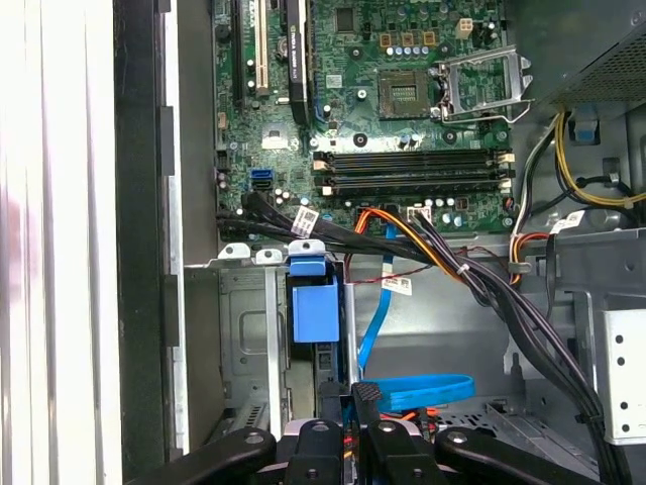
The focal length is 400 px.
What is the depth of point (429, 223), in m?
0.29
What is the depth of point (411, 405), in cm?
17.1
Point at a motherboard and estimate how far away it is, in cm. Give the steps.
Position in the image: (339, 121)
Edge pixels: (216, 117), (505, 117)
Size in the image = 505 - 216 = 289 px
Physical size ≈ 23.5 cm
Distance from the camera = focal length * physical size / size in the image = 400 * 23.5 / 289 = 32.5 cm
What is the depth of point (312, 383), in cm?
19.1
